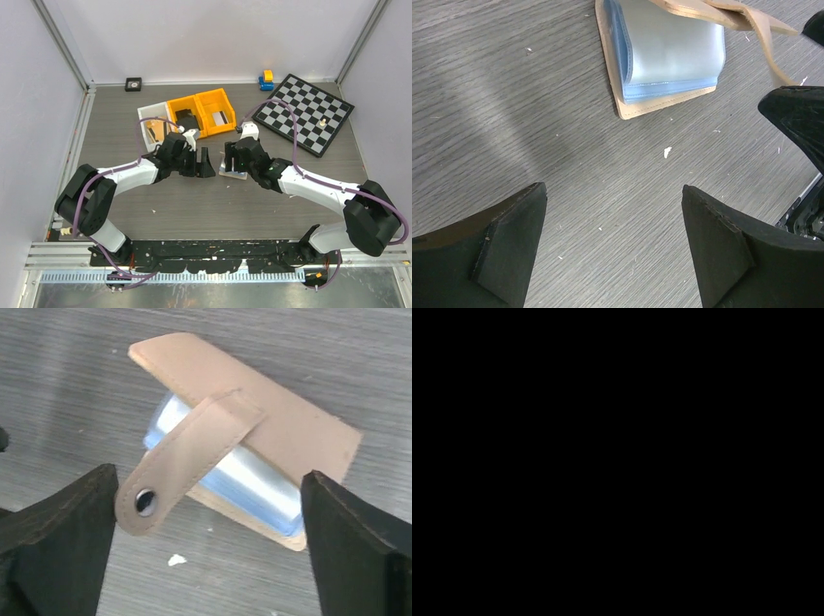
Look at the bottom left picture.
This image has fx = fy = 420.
Input: By how much, and which way, is the snap at (145, 503) off to the side of the gripper (centimetres)? Roughly is fine.
Output: Left: 2 cm
